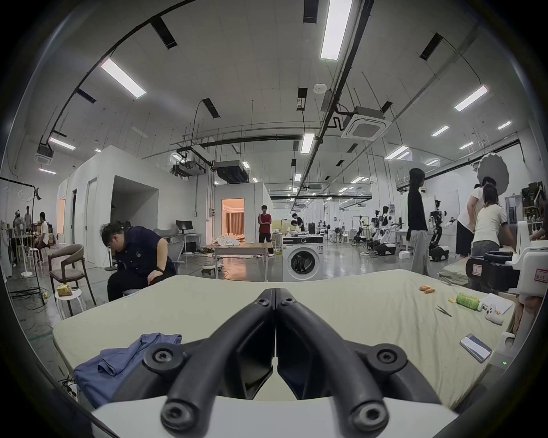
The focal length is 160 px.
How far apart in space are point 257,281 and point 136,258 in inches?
85.87

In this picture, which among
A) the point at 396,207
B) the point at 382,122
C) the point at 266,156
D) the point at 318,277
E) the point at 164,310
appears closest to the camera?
the point at 164,310

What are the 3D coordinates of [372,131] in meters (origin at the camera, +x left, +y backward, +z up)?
(-2.422, -3.145, 2.191)

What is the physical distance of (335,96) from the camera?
2.57m

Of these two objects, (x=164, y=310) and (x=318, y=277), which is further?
(x=318, y=277)

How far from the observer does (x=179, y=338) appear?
39.9 centimetres

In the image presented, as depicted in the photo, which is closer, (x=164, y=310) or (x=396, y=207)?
(x=164, y=310)

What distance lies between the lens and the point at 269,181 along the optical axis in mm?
9183

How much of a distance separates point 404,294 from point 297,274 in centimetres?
164.8

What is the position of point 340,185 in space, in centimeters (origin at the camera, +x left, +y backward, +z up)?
(-377.1, -869.8, 195.0)

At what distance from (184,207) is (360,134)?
22.241 ft

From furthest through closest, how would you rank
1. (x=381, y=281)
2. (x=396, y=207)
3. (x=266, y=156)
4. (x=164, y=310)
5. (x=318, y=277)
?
(x=266, y=156), (x=396, y=207), (x=318, y=277), (x=381, y=281), (x=164, y=310)

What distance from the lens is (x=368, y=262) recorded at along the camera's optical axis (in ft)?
12.27

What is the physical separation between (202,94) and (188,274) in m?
5.46

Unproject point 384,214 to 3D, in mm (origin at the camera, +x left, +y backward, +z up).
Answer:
(-3515, -4389, 170)

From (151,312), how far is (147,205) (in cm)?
572.6

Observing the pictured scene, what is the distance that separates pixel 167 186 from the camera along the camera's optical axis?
505.9cm

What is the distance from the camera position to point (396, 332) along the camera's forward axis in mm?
386

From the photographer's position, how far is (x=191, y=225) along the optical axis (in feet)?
19.34

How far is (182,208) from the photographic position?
595.8cm

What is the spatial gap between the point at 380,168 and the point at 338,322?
310.87 inches

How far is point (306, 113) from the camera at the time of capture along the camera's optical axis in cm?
532.6

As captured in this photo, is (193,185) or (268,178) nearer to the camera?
(193,185)
